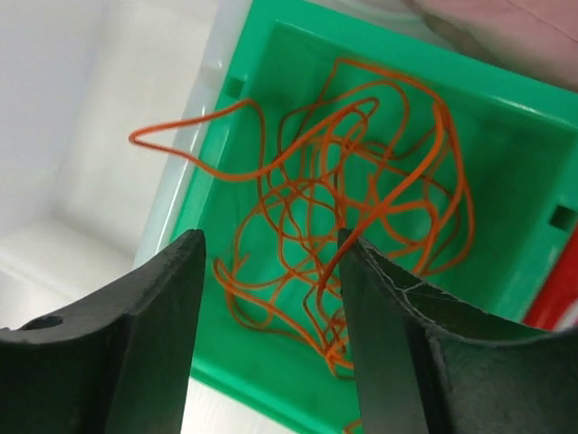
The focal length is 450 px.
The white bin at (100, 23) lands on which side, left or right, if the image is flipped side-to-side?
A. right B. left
A
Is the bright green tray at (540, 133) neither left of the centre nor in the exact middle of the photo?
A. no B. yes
B
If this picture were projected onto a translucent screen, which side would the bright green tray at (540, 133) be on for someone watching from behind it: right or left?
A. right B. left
B
